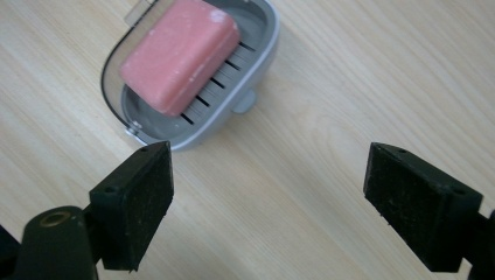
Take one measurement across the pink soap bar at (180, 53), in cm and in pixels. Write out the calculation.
Physical size ≈ 5.0 cm
Edges: (151, 29), (209, 76)
Size in pixels = √((209 − 151)² + (76 − 29)²) = 75 px
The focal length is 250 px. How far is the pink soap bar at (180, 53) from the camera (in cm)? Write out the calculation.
Distance from the camera = focal length × physical size / size in pixels = 250 × 5.0 / 75 = 16.7 cm
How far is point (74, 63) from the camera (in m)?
0.218
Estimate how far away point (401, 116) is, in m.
0.227
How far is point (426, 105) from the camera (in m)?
0.228
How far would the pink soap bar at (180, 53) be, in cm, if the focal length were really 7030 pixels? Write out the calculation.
Distance from the camera = focal length × physical size / size in pixels = 7030 × 5.0 / 75 = 468.7 cm
